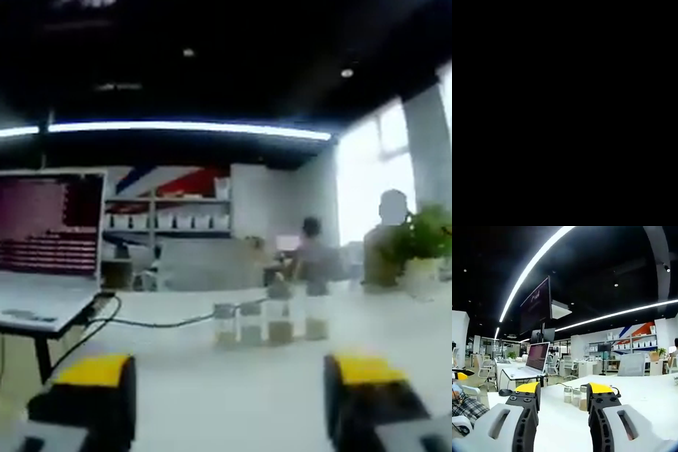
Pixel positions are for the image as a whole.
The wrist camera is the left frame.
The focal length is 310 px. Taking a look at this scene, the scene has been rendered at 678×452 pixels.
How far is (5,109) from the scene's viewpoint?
306.2cm

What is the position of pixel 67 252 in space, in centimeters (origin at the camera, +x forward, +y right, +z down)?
(53.8, -30.8, 5.2)

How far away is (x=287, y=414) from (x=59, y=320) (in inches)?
11.99

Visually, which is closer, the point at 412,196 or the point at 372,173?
the point at 412,196

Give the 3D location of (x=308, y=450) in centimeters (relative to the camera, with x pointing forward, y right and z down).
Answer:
(23.4, 8.0, 22.4)

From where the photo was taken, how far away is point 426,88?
8.436 ft

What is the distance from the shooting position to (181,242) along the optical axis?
6.066 feet

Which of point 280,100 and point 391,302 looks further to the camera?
point 280,100

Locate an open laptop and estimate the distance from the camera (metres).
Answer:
(34,224), 0.539 metres

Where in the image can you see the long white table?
[195, 417]

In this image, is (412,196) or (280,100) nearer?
(412,196)

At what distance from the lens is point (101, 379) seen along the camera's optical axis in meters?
0.090

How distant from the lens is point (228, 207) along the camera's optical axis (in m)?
5.572

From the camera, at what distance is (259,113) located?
167.25 inches

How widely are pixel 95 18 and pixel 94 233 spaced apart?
46.4 cm

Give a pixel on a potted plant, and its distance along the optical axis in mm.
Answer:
(422,233), 1026 mm

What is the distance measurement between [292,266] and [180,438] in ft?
8.745

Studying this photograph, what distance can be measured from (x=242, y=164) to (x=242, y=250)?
4.168m

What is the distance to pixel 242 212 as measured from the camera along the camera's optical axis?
5.581 metres

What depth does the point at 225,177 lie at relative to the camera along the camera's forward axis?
5.692 metres
